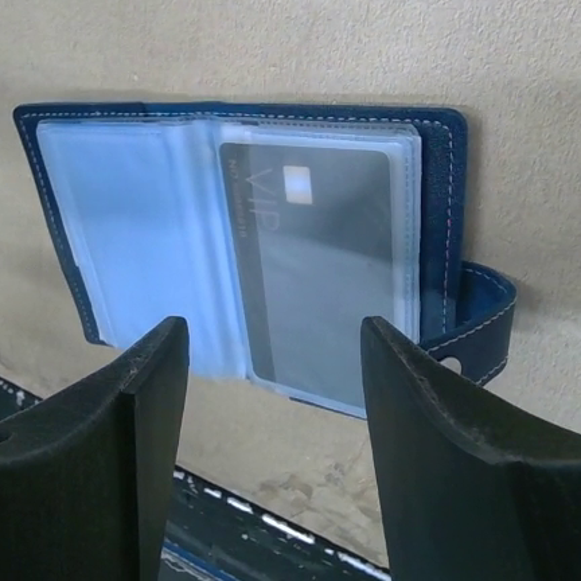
Pushing the card holder at (152, 171) from its right side in the image, would it travel toward the middle or the edge of the photo?
The edge
Would the NumPy slice img[:, img.shape[1] // 2:] include the part of the card holder at (152, 171)?
No
